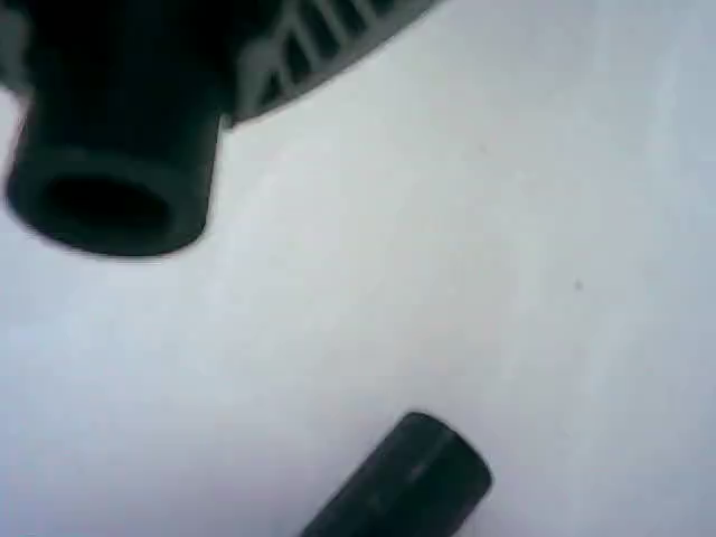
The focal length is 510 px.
depth of the spot at pixel (490, 510) - 24.3 cm
the spot at pixel (260, 129) camera distance - 19.9 cm
foreground pick, the spot at pixel (38, 309) vs the spot at pixel (386, 59) - The spot at pixel (386, 59)
the spot at pixel (31, 309) depth (from camera) - 22.1 cm
the spot at pixel (31, 309) to the spot at pixel (386, 59) dist - 18.2 cm
the spot at pixel (260, 129)–the spot at pixel (38, 309) distance - 12.5 cm
